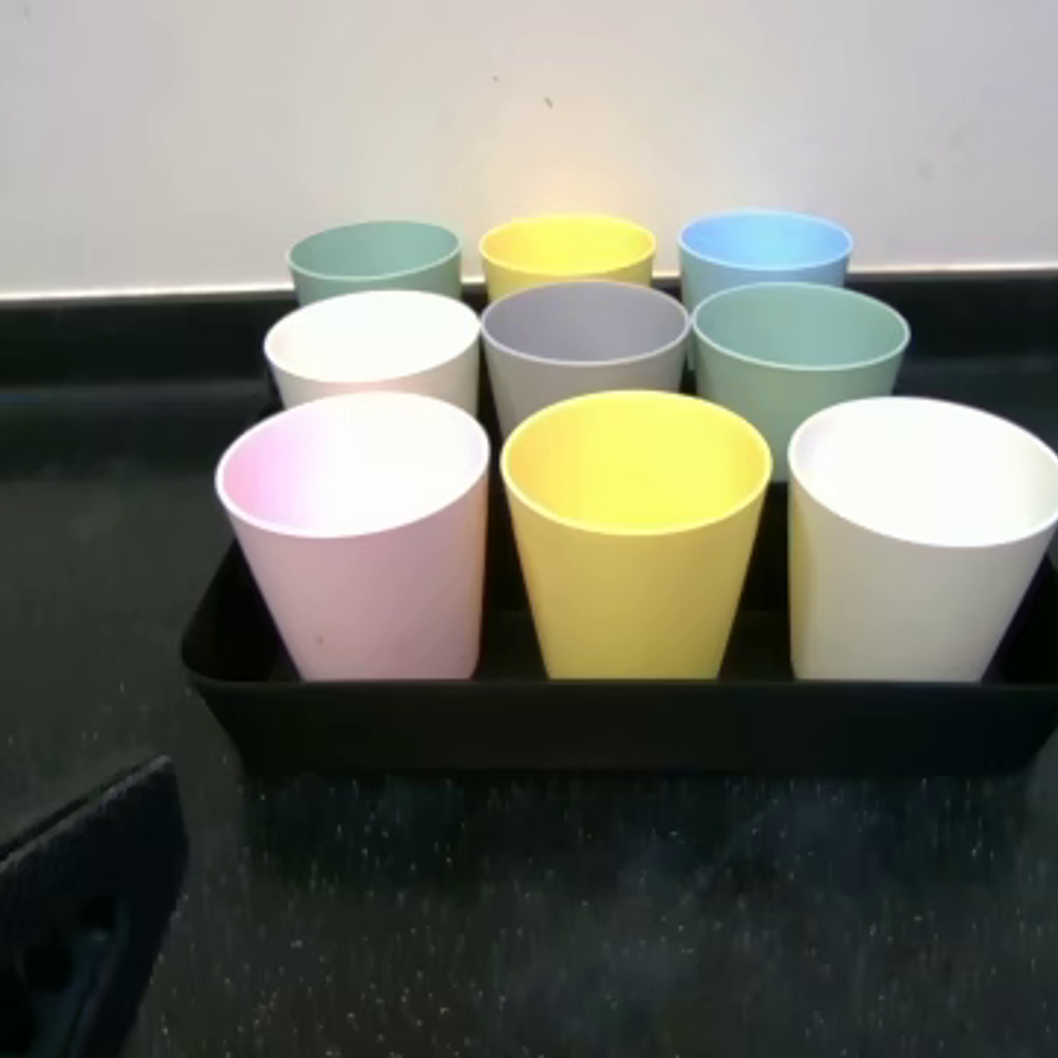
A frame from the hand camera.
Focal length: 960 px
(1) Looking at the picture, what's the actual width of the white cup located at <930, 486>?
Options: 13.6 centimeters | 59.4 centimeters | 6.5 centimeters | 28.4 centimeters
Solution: 6.5 centimeters
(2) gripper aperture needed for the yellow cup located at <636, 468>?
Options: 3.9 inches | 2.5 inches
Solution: 2.5 inches
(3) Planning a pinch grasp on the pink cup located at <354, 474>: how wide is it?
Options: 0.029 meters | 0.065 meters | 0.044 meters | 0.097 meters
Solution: 0.065 meters
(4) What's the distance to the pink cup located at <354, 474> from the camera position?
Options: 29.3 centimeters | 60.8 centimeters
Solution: 29.3 centimeters
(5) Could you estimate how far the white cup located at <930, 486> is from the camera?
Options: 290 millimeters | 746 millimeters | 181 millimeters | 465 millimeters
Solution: 290 millimeters
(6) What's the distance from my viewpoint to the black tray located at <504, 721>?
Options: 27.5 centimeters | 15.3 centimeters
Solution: 27.5 centimeters
